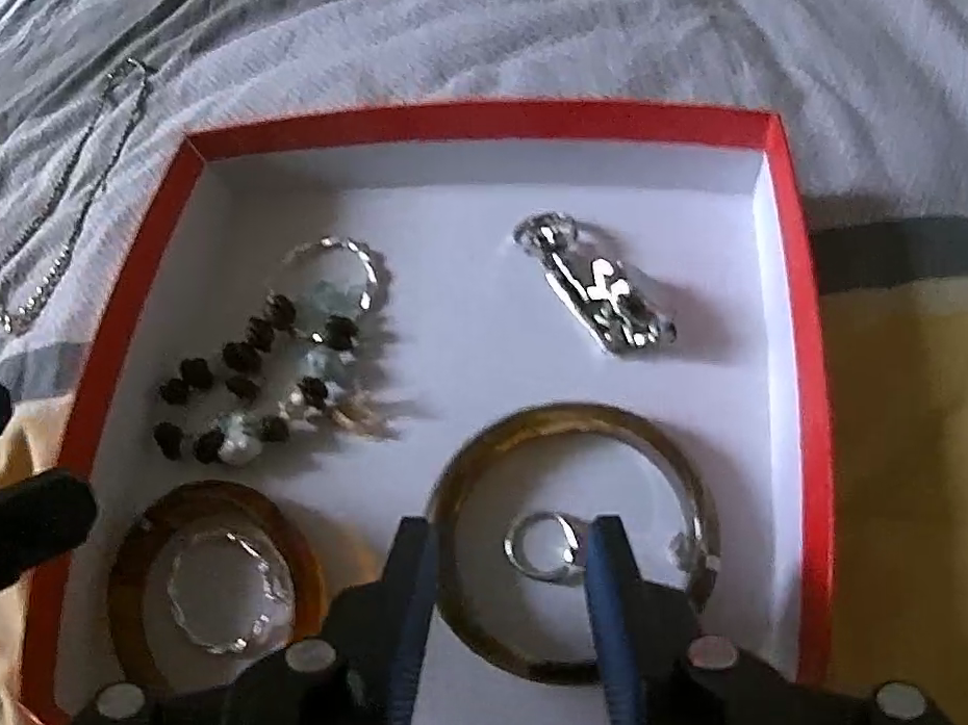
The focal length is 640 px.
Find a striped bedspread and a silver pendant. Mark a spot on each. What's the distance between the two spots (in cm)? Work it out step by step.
Striped bedspread: at (949, 73), depth ≈ 21.0 cm
Silver pendant: at (597, 289), depth ≈ 18.8 cm
Difference across the image ≈ 19.8 cm
Depth difference = 21.0 - 18.8 = 2.2 cm
Distance = √(difference across the image² + depth difference²) = √(19.8² + 2.2²) = 19.9 cm
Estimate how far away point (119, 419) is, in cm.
17.8
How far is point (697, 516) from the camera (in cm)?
15.7
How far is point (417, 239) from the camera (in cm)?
21.0
